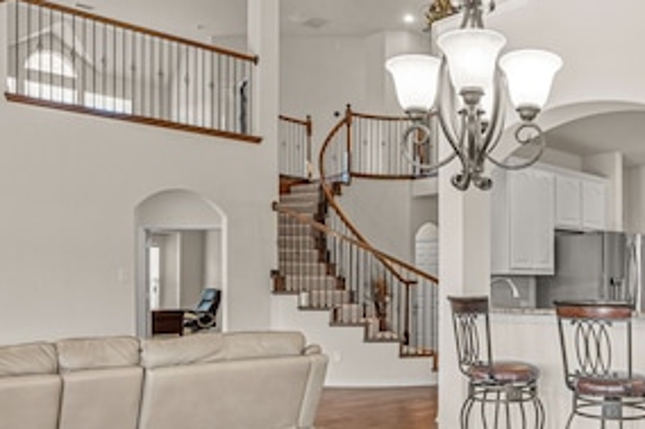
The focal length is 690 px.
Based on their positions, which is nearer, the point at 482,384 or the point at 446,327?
the point at 482,384

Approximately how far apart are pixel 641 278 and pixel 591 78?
139 inches

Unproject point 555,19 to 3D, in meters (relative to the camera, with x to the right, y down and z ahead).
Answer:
(1.37, -1.14, 3.96)

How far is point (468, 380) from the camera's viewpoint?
4.10 metres

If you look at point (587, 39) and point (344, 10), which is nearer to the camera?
point (587, 39)

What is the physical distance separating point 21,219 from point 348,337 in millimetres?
3366

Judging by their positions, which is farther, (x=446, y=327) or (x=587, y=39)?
(x=446, y=327)

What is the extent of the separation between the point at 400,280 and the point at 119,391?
533 cm

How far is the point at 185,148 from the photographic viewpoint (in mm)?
7705

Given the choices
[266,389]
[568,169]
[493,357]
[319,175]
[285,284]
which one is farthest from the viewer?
[319,175]

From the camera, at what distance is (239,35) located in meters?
12.1

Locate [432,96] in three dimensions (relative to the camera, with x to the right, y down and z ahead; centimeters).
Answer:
(45, -46, 272)

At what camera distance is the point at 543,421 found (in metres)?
3.91

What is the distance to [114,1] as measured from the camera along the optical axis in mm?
11319

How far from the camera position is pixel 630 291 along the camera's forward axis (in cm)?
634

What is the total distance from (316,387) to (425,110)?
5.39 ft

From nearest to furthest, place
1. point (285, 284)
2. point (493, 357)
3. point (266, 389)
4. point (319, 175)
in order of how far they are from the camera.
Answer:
point (266, 389) → point (493, 357) → point (285, 284) → point (319, 175)

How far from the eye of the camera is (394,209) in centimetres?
1037

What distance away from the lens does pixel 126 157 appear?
291 inches

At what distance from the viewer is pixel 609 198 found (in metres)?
6.51

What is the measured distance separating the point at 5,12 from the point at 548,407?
5879mm

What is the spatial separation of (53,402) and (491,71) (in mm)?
2097

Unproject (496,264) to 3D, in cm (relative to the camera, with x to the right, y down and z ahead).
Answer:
(145, 41, 554)
